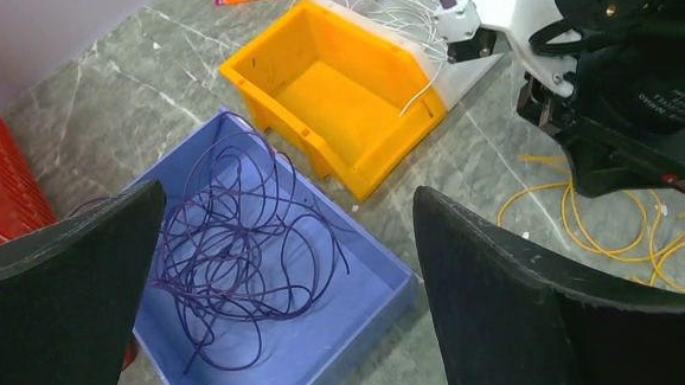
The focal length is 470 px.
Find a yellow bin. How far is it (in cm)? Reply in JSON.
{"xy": [320, 82], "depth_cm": 51.3}
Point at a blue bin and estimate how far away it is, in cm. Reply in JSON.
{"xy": [312, 350], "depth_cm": 35.9}
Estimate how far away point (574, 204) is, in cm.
38.2
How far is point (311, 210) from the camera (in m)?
0.393
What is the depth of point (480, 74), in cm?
43.9
